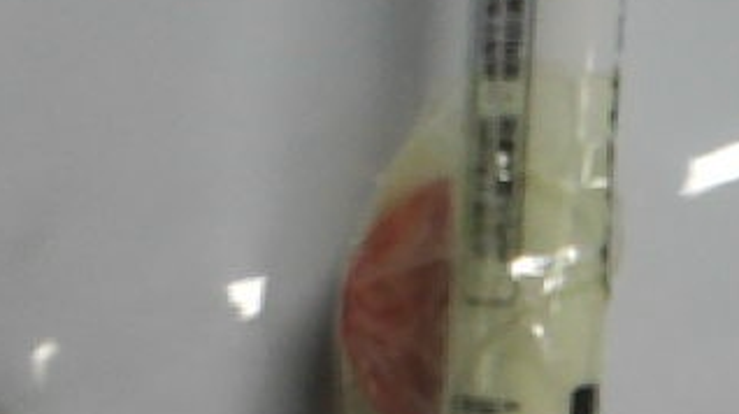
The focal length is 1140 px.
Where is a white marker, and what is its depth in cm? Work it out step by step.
Location: (531, 284)
Edges: (451, 331), (599, 340)
Size in pixels = √((599 − 451)² + (340 − 331)²) = 148 px
Physical size ≈ 1.3 cm
Distance = focal length × physical size ÷ size in pixels = 1140 × 1.3 ÷ 148 = 10.0 cm
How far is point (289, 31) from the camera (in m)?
0.131
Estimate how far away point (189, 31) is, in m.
0.126
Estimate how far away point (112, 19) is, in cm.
12.3
